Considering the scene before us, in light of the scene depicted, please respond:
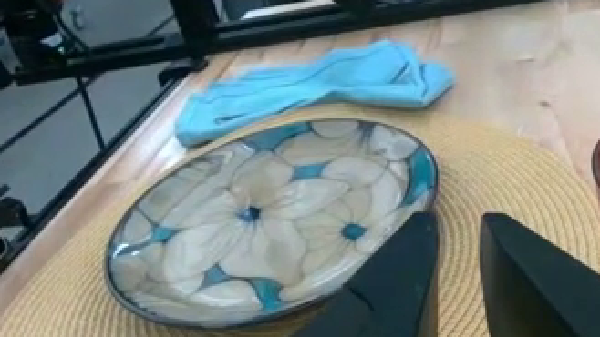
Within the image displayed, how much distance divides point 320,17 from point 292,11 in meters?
0.072

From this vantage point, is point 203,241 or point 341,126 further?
point 341,126

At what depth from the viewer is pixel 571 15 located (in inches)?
23.94

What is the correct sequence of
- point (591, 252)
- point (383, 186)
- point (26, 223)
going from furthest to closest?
1. point (26, 223)
2. point (383, 186)
3. point (591, 252)

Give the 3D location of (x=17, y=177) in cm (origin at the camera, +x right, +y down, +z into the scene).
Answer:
(-118.8, 3.2, 277.2)

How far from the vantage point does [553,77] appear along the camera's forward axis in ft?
1.625

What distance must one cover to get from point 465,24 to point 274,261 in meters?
0.432

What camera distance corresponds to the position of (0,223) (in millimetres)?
480

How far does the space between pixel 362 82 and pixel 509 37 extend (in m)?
0.186

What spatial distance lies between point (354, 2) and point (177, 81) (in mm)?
238

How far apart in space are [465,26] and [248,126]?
0.295 m

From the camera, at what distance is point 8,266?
0.472 metres

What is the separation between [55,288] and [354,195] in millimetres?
205

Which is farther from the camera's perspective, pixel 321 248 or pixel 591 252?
pixel 321 248

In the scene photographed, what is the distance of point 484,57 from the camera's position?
1.873 feet

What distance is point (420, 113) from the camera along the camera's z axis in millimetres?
494

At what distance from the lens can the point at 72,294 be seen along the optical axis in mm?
413

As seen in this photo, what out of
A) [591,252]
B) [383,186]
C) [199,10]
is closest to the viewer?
[591,252]

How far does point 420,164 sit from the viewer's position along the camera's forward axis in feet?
1.266

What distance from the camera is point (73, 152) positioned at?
2.850m

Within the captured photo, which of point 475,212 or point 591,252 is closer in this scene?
point 591,252

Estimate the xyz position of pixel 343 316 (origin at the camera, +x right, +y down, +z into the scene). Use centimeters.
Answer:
(0.5, 1.7, 6.7)

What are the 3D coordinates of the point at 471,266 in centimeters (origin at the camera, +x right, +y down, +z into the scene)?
(9.6, 5.5, 32.3)
